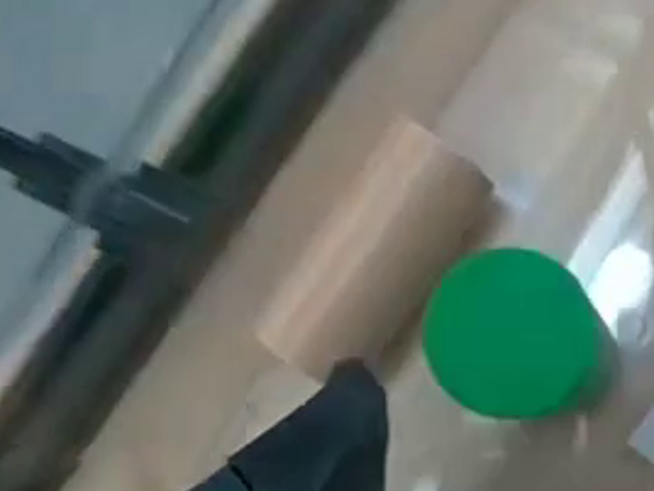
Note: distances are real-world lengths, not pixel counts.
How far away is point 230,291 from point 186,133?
0.04 m

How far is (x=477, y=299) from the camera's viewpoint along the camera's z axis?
0.454ft

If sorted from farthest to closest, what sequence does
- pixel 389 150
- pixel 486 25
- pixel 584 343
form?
1. pixel 486 25
2. pixel 389 150
3. pixel 584 343

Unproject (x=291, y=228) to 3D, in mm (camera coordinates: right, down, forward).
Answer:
(-9, -5, 222)

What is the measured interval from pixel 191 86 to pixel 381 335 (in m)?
0.09

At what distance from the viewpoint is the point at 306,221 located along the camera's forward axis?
22.1 centimetres

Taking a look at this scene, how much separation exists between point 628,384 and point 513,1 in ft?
0.35

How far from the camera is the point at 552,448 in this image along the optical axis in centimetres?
18.6

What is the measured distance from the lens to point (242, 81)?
0.732 ft

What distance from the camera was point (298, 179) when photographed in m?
0.22

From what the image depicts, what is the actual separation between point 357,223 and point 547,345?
0.207 ft

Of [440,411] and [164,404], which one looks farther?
[164,404]

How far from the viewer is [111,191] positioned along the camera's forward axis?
0.716ft

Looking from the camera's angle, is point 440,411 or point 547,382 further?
point 440,411

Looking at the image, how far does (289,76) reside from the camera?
224 mm

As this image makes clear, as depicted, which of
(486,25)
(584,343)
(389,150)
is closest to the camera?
(584,343)

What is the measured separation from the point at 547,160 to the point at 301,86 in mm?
72

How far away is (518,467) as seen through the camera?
0.19 metres

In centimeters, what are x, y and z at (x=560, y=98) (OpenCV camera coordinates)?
(6.1, -3.8, 19.9)

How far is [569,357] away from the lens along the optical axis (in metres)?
0.13

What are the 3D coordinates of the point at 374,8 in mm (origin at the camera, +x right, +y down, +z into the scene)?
(14, -66, 221)
